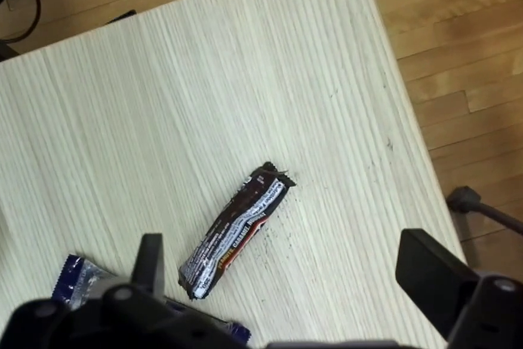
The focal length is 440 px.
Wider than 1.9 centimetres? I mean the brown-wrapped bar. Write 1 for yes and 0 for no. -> 1
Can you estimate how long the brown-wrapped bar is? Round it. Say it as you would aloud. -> twelve centimetres
